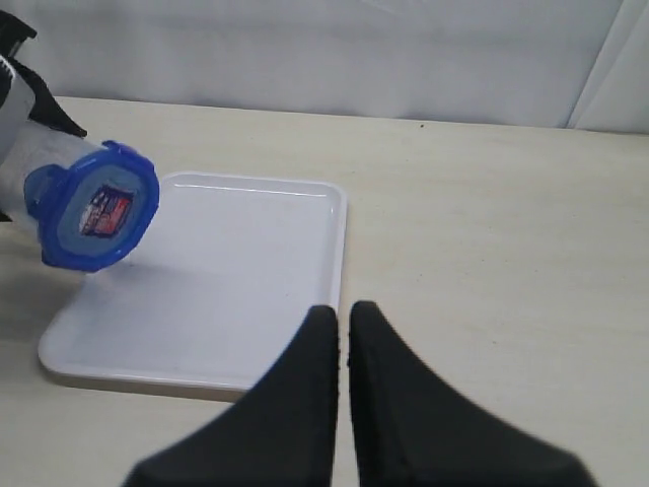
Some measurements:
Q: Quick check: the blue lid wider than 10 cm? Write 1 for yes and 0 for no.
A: 0
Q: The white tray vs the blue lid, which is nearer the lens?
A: the blue lid
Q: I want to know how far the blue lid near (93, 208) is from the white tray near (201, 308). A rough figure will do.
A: approx. 12 cm
